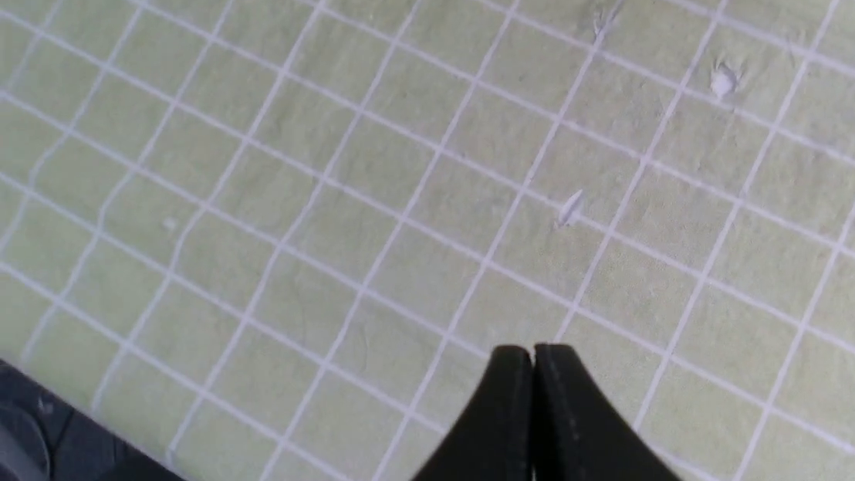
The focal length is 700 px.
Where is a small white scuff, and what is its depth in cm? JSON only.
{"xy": [571, 208], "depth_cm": 34.4}
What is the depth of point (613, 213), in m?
0.341
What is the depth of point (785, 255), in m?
0.328
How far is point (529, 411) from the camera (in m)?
0.094
